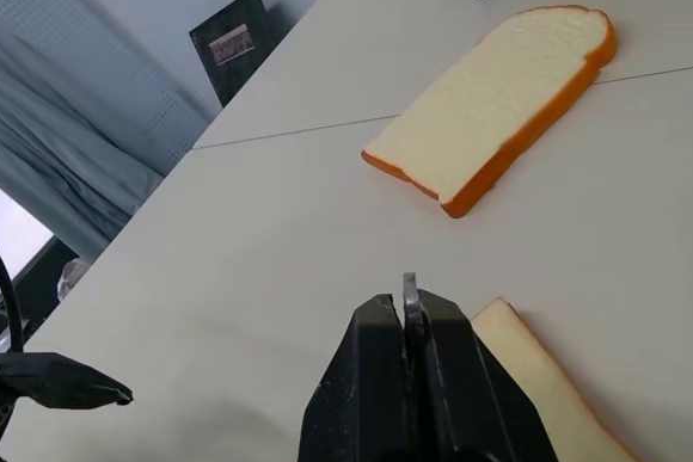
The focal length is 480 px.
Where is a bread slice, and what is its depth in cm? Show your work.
Position in the image: (457, 140)
Opposite edges: (412, 183), (587, 8)
Size in pixels = √((587 - 412)² + (183 - 8)²) = 247 px
True size ≈ 13.4 cm
Distance from the camera = focal length · true size / size in pixels = 480 · 13.4 / 247 = 26.0 cm
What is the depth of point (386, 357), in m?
0.07
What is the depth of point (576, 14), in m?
0.25
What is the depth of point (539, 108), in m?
0.23
